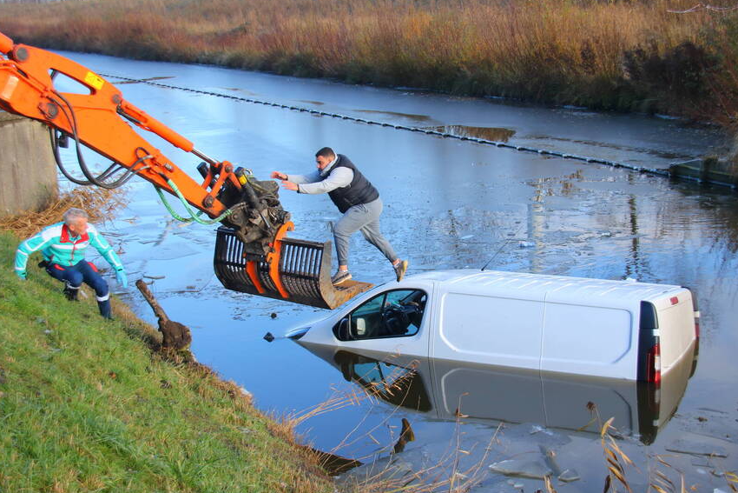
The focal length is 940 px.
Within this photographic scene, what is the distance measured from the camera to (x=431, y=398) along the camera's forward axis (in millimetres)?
9397

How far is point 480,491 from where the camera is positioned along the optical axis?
7420 millimetres

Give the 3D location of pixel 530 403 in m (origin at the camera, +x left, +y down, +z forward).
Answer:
(-1.55, 1.50, 8.95)

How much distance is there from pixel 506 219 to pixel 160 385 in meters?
9.41

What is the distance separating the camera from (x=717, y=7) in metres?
28.2

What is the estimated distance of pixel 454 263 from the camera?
13644mm

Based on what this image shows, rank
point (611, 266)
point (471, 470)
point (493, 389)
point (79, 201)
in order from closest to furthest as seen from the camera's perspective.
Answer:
point (471, 470) < point (493, 389) < point (611, 266) < point (79, 201)

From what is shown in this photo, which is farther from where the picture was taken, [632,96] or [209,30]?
[209,30]

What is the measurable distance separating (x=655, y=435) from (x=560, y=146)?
52.1 ft

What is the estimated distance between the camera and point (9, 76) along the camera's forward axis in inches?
323

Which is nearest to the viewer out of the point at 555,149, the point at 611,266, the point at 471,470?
the point at 471,470

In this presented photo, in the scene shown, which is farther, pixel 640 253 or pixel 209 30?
pixel 209 30

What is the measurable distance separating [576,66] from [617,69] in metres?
1.81

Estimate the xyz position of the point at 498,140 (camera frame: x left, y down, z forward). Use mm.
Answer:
(-3420, -2790, 24632)

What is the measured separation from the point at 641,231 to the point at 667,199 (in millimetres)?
2704

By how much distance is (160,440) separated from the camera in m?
6.34

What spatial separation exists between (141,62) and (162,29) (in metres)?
5.31

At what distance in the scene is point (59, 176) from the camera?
2059 cm

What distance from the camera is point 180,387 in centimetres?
828

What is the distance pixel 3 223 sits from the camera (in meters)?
15.4

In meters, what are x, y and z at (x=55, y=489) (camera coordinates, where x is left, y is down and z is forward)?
(1.68, 1.30, 5.06)

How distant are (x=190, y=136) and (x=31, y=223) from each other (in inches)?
468

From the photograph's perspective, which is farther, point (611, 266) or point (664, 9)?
point (664, 9)
